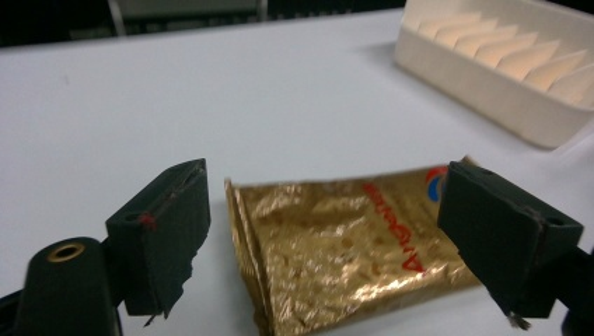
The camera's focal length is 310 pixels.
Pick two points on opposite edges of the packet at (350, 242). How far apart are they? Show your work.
True span ≈ 8.0 cm
Opposite edges: (335, 181), (368, 314)
Span in pixels = √((368 − 335)² + (314 − 181)²) = 137 px
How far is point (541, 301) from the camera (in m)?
0.069
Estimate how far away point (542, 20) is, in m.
0.356
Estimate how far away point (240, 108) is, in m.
0.287
